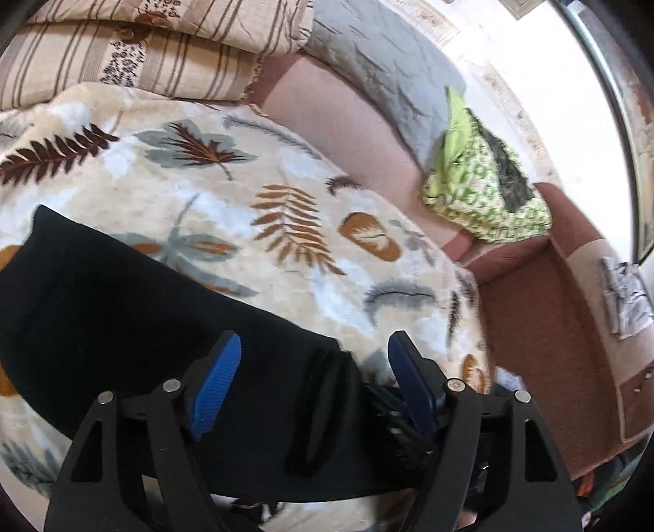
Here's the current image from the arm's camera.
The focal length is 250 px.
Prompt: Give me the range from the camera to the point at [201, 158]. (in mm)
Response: The camera sees the point at [201, 158] at a depth of 273 mm.

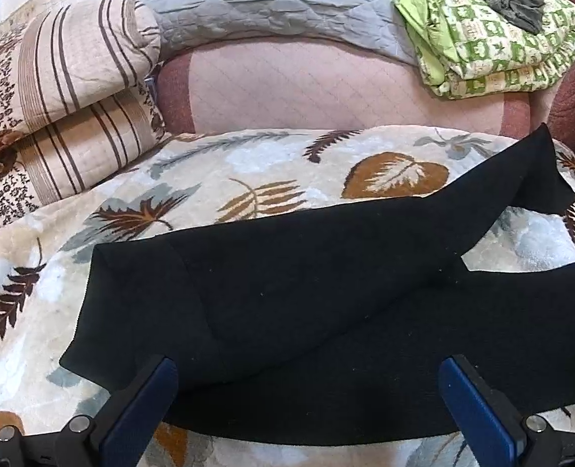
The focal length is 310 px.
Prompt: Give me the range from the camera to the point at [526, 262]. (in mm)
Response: The camera sees the point at [526, 262] at a depth of 226 mm.

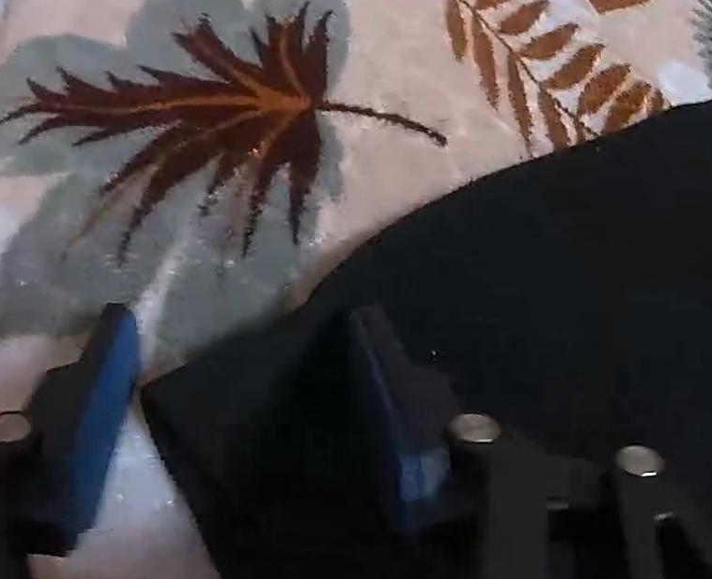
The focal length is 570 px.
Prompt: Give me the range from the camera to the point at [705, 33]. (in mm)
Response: The camera sees the point at [705, 33] at a depth of 323 mm.

